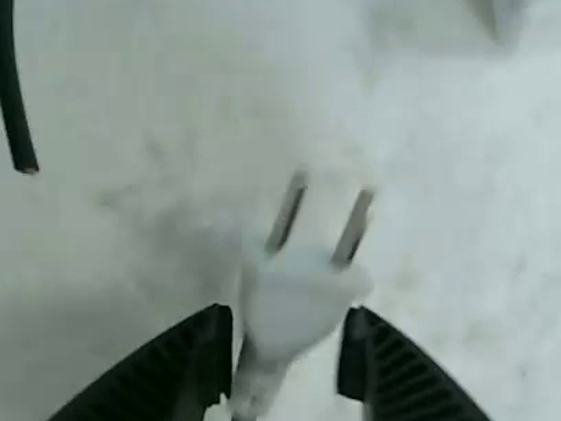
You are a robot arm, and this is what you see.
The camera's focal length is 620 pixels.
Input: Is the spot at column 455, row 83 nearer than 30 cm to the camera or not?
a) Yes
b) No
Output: a
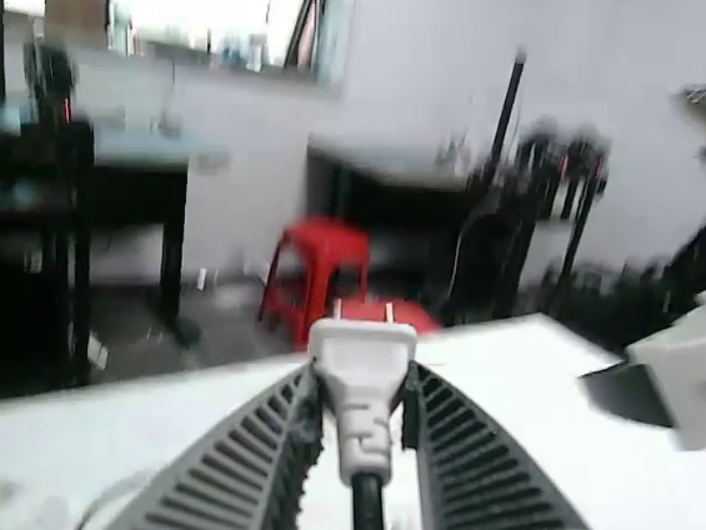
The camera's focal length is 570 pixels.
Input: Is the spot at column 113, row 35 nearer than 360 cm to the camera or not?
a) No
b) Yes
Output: b
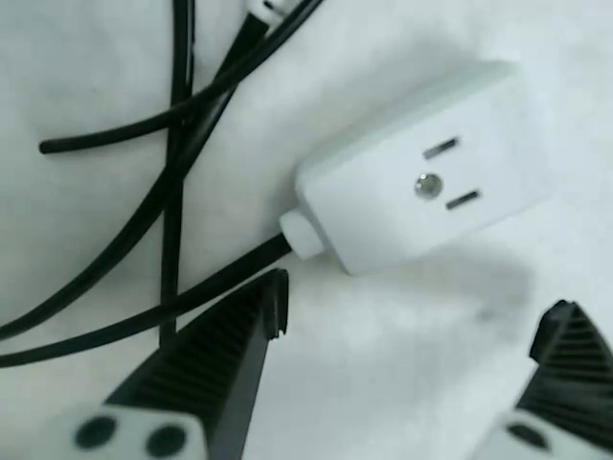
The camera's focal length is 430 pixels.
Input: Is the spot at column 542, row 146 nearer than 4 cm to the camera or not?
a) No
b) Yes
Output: a
